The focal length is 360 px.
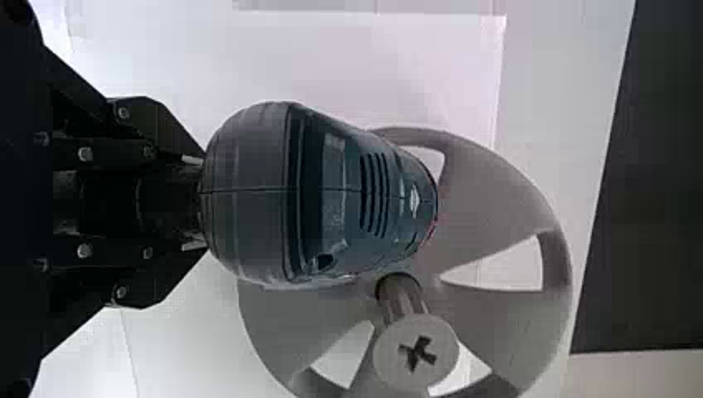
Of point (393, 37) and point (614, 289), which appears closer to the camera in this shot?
point (393, 37)

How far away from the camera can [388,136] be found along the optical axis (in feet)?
0.938

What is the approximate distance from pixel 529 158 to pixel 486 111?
698 mm

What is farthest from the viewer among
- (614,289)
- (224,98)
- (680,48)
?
(614,289)

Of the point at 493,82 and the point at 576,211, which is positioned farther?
the point at 576,211

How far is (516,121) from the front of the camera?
93.2 cm

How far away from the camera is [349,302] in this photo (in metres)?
0.320

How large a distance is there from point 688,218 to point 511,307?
1203 mm

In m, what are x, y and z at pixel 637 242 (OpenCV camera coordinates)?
(0.892, 0.129, 1.102)

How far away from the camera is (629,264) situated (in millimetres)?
1122

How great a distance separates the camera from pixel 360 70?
1.117 feet

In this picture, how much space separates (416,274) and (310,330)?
10.8 cm

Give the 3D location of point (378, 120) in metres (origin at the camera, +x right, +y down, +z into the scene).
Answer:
(0.028, -0.080, 0.353)

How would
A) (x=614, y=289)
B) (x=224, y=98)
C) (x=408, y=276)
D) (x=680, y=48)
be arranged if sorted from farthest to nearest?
1. (x=614, y=289)
2. (x=680, y=48)
3. (x=224, y=98)
4. (x=408, y=276)

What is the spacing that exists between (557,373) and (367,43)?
127.8 cm

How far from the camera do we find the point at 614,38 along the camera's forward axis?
89.8 cm

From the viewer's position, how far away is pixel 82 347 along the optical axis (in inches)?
14.43

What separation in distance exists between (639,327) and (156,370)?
1.452 metres

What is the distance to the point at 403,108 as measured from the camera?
351mm

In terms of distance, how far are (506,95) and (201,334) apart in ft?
2.870

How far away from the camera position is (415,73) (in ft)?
1.125

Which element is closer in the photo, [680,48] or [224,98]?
[224,98]

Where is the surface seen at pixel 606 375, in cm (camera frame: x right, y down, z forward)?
(90.1, 61.4, 125.0)
